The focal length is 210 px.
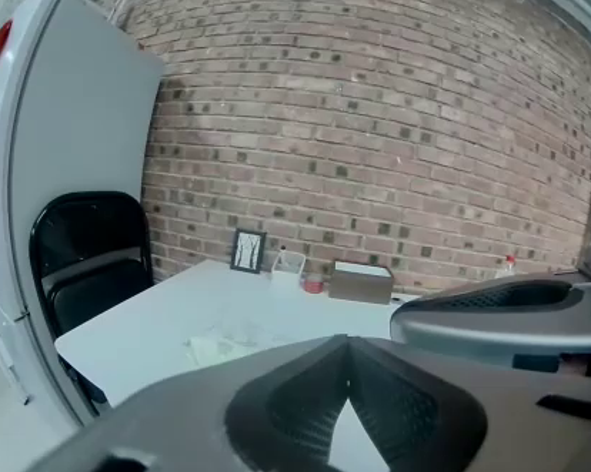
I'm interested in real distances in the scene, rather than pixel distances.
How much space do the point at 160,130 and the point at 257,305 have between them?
0.810m

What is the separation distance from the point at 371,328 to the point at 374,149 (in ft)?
1.883

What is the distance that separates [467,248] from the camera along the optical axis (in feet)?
2.154

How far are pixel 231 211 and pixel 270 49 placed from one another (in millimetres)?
635

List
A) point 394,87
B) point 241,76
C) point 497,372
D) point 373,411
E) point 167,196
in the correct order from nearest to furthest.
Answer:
point 497,372
point 373,411
point 394,87
point 241,76
point 167,196

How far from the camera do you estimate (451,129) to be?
59.2 centimetres

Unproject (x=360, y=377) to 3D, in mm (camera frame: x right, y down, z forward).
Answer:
(27, 66, 87)

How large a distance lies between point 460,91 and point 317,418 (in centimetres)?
98.1

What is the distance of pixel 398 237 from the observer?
0.706m

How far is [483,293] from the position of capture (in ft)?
0.293

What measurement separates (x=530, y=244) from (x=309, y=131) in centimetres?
104.5

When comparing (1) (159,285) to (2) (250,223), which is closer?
(1) (159,285)

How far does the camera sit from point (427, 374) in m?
0.054

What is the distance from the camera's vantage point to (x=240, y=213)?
2.640 ft

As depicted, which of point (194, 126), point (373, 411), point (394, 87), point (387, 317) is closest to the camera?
point (373, 411)

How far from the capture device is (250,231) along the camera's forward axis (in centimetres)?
79.8

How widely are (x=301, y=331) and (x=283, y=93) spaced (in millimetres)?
764

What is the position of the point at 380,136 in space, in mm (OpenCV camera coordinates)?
(280, -348, 655)

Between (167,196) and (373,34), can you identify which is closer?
(373,34)

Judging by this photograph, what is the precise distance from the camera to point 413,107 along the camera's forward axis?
2.002 ft

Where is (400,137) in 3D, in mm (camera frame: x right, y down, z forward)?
(351, -346, 641)

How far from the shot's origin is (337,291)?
650mm
